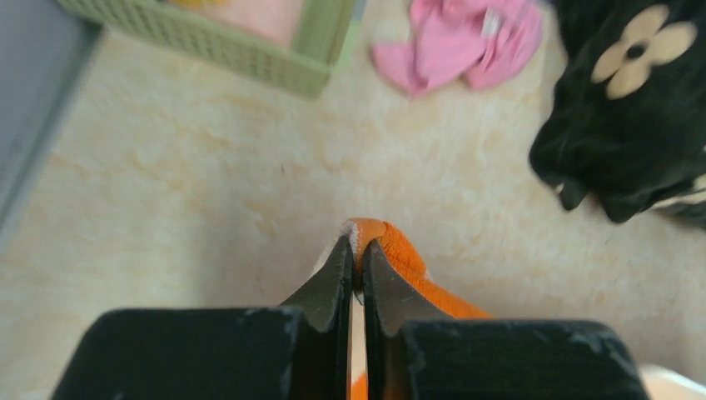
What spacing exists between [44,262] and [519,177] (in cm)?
53.6

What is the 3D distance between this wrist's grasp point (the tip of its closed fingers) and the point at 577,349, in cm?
12.0

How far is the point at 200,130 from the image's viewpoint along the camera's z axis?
37.6 cm

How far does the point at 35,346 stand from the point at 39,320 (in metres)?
0.02

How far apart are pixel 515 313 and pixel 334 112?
0.34 metres

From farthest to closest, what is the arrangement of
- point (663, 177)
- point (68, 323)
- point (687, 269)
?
1. point (687, 269)
2. point (663, 177)
3. point (68, 323)

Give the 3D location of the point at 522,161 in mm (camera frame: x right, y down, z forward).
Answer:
(226, -53, 495)

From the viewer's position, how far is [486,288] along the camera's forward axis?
44.4 cm

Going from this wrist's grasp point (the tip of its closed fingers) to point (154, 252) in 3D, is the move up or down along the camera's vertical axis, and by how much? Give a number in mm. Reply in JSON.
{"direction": "down", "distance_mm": 32}

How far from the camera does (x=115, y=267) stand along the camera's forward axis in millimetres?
333

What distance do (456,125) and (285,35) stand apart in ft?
0.79

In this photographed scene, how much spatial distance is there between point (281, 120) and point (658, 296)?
1.949 ft

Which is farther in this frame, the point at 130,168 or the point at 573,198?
the point at 573,198

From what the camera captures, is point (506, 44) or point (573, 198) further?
point (573, 198)

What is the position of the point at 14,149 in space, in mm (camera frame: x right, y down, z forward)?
(-320, -47, 331)

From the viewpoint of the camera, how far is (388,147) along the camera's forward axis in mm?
437

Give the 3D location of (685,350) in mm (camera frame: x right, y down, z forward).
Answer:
(483, 222, 527)

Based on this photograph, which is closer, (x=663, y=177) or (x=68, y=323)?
(x=68, y=323)

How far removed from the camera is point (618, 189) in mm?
447

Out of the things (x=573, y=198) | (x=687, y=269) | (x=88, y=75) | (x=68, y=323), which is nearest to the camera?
(x=68, y=323)

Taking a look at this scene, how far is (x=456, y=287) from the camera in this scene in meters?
0.43

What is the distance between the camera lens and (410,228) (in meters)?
0.43

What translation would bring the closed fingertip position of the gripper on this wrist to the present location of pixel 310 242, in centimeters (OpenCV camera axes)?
(-5.3, 2.6, 24.2)

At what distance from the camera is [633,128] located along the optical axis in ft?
1.39

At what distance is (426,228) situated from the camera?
0.43 m

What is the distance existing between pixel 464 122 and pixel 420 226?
15.5 cm

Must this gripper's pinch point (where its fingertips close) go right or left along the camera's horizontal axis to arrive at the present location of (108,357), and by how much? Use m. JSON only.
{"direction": "left", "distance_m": 0.022}
